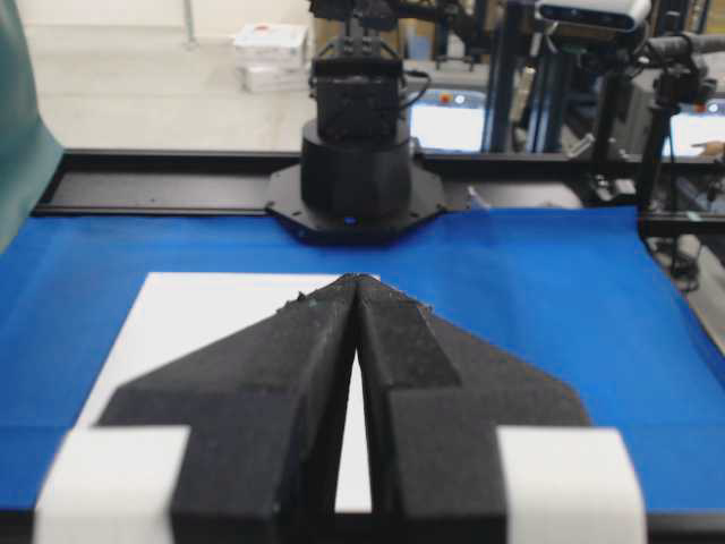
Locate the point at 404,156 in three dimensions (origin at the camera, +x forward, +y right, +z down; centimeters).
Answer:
(70.8, 5.4, -11.0)

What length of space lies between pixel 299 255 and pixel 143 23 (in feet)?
13.803

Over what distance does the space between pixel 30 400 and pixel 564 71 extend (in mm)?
1850

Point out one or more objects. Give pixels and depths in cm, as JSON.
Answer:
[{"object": "pale floor", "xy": [126, 92], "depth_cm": 365.8}]

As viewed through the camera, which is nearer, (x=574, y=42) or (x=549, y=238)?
(x=574, y=42)

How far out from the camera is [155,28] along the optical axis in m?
4.460

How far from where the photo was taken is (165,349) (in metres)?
0.134

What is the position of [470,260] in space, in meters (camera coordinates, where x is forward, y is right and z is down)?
(0.667, 0.112, -0.008)

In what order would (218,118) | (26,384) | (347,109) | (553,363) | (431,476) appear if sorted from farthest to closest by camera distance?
(218,118) > (347,109) > (553,363) > (26,384) > (431,476)

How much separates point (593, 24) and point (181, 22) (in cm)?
418.4

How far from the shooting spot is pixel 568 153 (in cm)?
89.5

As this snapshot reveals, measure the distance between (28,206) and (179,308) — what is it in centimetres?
66.9

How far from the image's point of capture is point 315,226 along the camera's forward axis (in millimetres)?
691

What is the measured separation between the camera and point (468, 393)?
0.061m

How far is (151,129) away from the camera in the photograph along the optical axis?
3.200 meters

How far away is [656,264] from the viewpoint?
66.4 centimetres

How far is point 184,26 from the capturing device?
4.321m

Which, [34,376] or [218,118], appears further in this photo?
[218,118]
